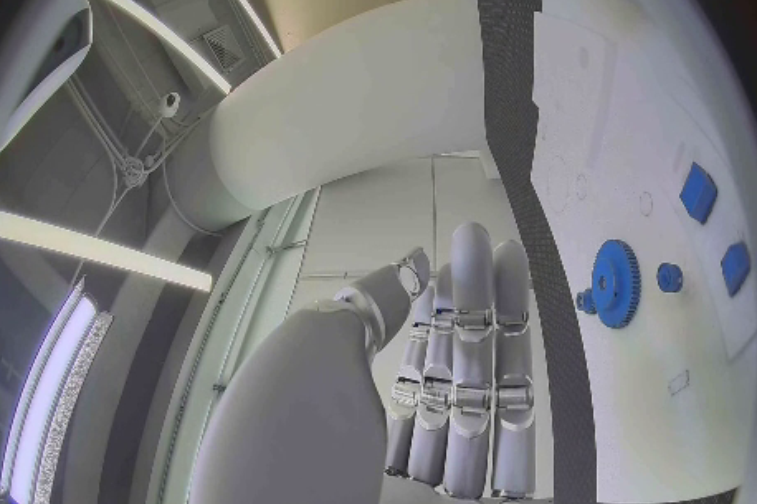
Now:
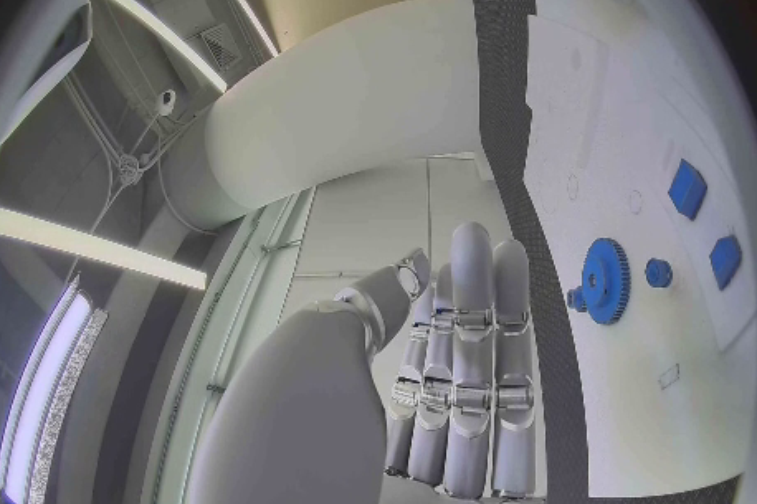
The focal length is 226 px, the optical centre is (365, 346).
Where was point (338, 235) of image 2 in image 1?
[343, 235]
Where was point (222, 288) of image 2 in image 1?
[227, 289]
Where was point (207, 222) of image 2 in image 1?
[212, 223]
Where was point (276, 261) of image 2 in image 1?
[281, 262]
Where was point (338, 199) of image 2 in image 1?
[342, 199]
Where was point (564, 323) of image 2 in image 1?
[573, 325]
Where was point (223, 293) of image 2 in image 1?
[229, 294]
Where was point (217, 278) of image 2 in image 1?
[222, 279]
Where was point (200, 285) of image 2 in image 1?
[205, 286]
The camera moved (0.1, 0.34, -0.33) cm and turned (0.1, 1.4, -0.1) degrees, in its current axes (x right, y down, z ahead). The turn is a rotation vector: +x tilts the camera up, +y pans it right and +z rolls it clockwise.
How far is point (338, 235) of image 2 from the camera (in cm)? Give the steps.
Match in image 1: (343, 235)
Lens distortion: too large to triangulate
Depth ≈ 137.4 cm
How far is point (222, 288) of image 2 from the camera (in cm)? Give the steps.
Match in image 1: (227, 289)
Lens distortion: too large to triangulate
Depth ≈ 145.7 cm
